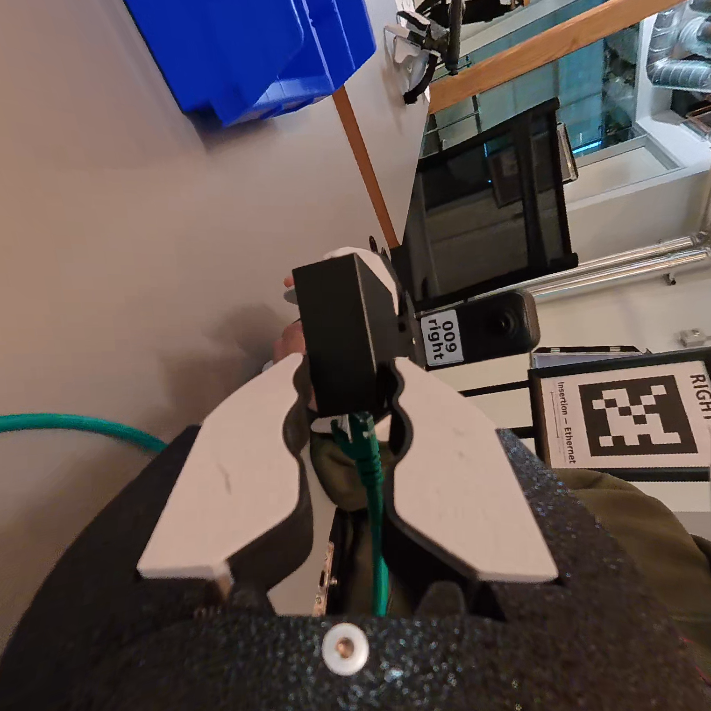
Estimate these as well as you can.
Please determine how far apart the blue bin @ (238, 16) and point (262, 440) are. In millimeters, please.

258

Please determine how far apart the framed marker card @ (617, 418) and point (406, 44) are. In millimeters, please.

929

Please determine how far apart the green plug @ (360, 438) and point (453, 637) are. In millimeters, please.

90

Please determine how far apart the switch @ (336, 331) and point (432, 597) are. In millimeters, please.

89

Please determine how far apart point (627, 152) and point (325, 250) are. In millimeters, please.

5245

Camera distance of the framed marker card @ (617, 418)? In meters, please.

0.702

